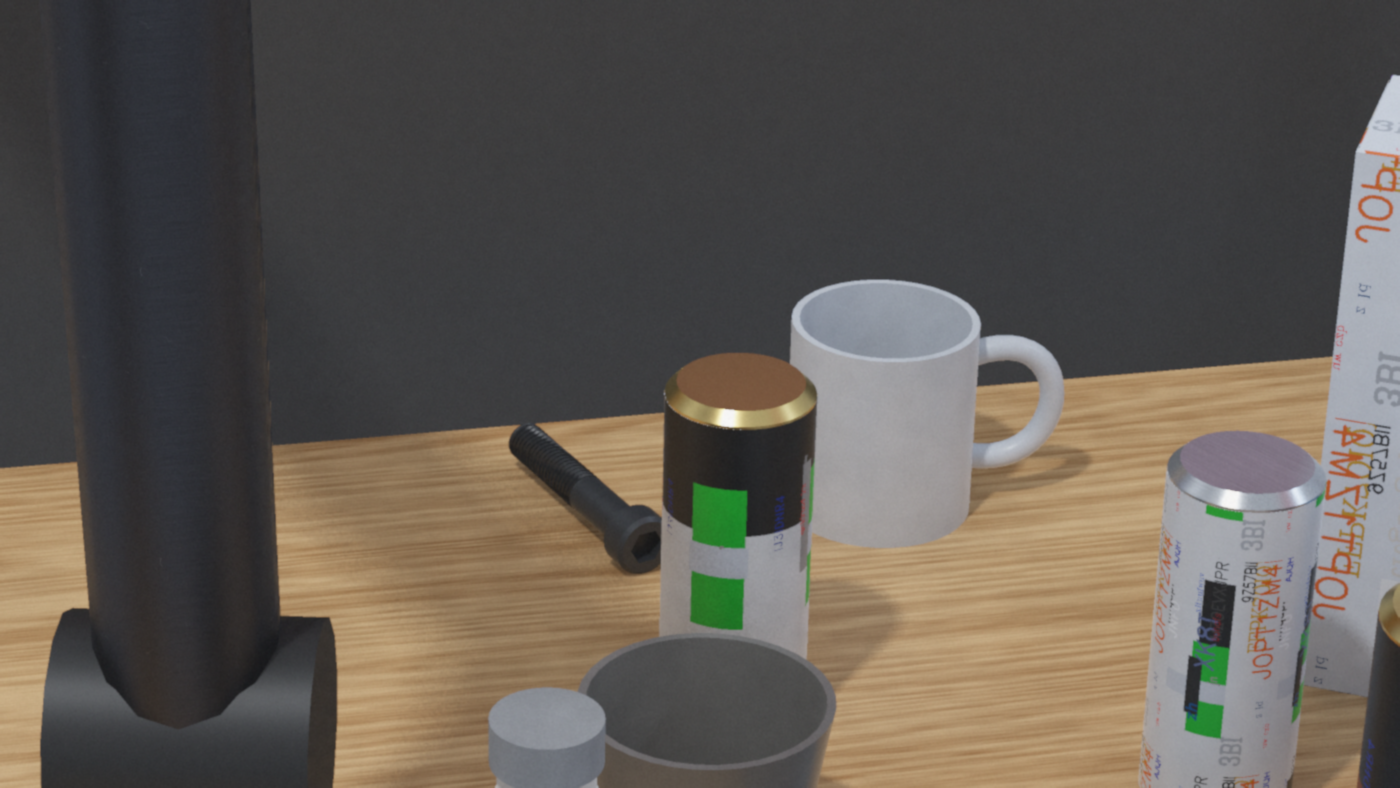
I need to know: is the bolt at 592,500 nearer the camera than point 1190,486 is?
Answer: No.
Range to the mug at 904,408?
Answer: 1.43m.
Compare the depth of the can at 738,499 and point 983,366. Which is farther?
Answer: Point 983,366.
